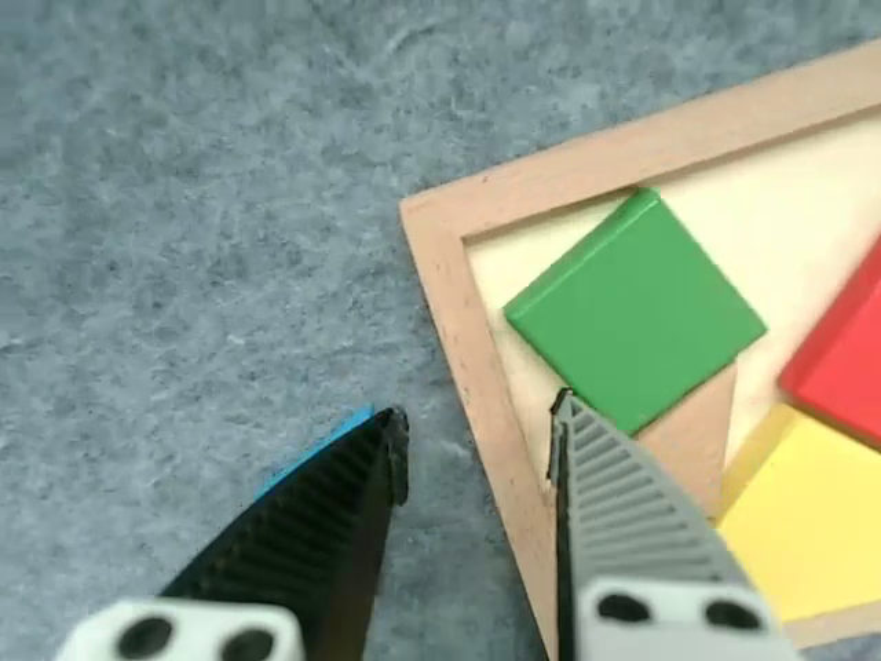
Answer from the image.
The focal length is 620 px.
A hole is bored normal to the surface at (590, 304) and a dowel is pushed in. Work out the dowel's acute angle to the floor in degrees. 89
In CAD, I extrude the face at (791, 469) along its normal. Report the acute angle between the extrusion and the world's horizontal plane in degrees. 90
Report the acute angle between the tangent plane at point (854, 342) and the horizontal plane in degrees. 3
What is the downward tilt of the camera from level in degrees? 73
